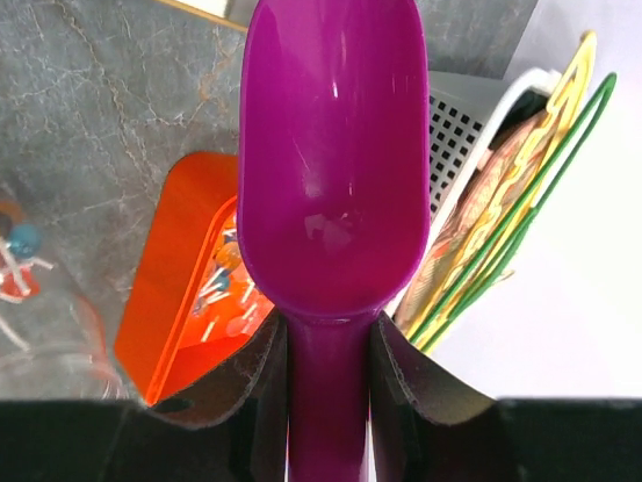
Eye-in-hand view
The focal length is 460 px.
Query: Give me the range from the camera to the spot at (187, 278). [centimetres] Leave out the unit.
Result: 28.1
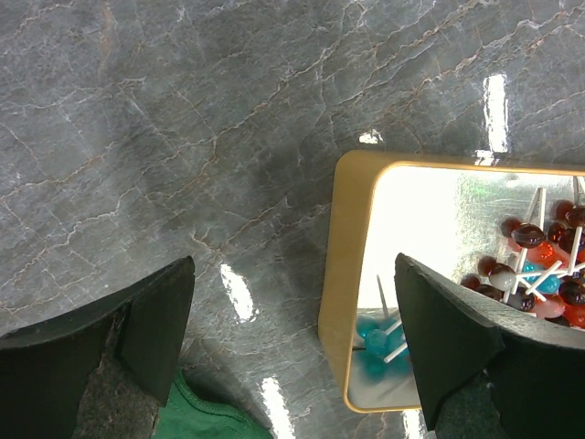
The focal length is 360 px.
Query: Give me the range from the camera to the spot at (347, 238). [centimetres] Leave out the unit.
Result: 15.7
